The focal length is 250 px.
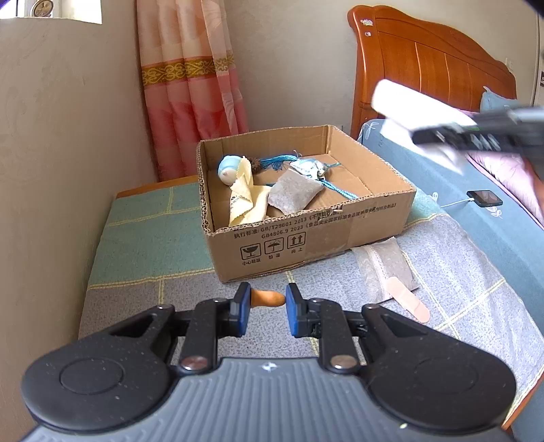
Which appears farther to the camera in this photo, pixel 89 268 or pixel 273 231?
pixel 89 268

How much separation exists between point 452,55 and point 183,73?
1.487m

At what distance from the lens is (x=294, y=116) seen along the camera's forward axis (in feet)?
3.910

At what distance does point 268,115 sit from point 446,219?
40.36 inches

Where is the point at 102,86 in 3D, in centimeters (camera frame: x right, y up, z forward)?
(-33.0, 28.1, 36.3)

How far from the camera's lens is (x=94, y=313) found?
0.234 meters

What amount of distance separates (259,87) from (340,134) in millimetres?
827

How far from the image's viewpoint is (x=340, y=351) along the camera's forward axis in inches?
2.52

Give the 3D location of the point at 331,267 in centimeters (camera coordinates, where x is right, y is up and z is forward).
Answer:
(7.2, -4.5, 28.5)

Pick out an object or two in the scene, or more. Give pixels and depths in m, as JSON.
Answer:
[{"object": "beige plaster strip", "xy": [410, 303], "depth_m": 0.235}, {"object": "grey-white pouch", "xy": [384, 269], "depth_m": 0.261}, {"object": "phone", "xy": [485, 198], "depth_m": 0.578}, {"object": "yellow cloth", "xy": [247, 201], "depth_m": 0.326}, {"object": "blue tassel charm", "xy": [315, 168], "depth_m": 0.380}, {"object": "grey pouch", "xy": [294, 196], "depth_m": 0.336}]

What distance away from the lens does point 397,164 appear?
88.7 cm

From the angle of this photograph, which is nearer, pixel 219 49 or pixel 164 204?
pixel 164 204

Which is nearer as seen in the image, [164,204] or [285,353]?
[285,353]

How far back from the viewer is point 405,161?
2.758 feet

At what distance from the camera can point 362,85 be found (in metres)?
0.988

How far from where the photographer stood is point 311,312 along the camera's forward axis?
0.327 feet

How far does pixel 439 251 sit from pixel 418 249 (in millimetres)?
34

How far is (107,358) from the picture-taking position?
5.5 centimetres
